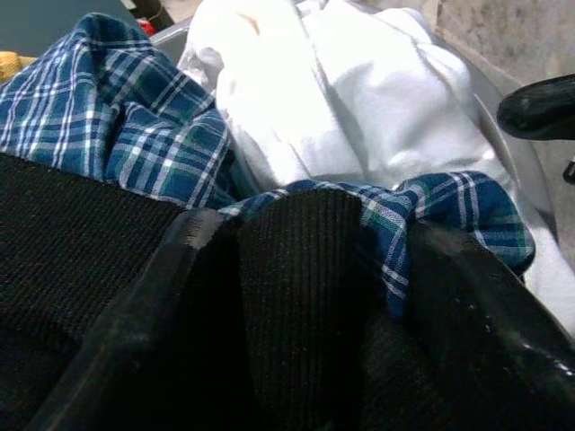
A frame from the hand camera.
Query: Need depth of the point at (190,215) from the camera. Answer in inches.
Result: The depth is 3 inches.
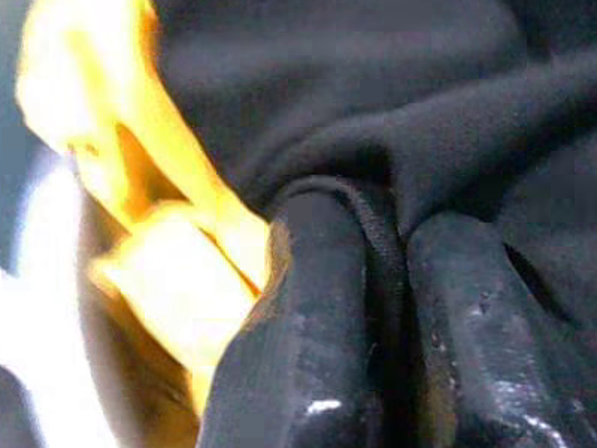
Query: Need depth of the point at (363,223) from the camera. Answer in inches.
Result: The depth is 3 inches.
